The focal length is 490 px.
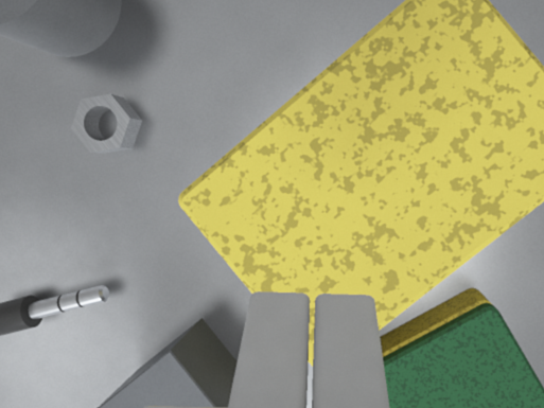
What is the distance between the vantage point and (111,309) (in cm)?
19.5

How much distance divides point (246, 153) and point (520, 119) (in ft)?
0.264

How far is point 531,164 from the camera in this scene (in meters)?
0.133

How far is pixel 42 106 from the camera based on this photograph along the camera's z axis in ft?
0.631

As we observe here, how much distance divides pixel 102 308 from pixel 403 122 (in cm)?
13.4

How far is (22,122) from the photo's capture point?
19.4 centimetres

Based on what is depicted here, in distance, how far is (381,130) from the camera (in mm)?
140

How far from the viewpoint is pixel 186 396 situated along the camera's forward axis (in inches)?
6.18

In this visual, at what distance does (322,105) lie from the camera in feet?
0.467

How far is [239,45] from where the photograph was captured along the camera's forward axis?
17.8 cm

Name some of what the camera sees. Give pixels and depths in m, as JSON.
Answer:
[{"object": "nut", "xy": [92, 118], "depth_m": 0.184}, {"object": "cube", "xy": [173, 380], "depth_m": 0.157}, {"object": "sponge", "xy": [397, 158], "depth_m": 0.140}, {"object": "plug", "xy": [34, 311], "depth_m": 0.190}]

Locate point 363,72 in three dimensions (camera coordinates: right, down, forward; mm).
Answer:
(27, -39, 139)

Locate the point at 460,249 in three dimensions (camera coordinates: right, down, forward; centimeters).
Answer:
(5.6, 1.3, 13.9)
